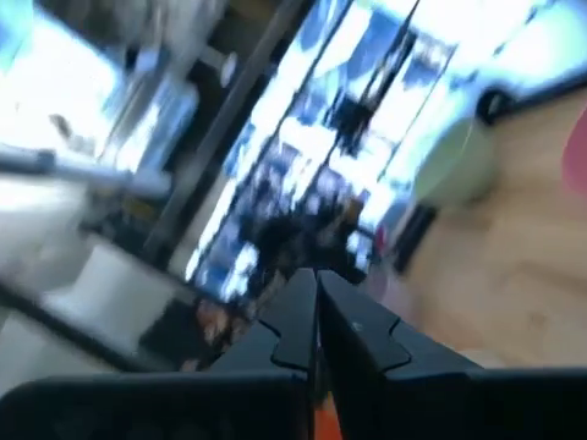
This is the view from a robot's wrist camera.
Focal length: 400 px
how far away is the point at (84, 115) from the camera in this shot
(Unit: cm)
307 cm
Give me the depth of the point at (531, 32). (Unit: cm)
263 cm
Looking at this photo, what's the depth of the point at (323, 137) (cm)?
362 cm
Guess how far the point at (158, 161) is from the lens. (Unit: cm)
366 cm
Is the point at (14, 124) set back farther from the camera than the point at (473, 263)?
yep
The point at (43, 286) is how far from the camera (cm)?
349 cm
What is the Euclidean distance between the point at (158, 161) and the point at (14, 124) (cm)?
130 cm
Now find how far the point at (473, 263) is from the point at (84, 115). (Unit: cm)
328 cm
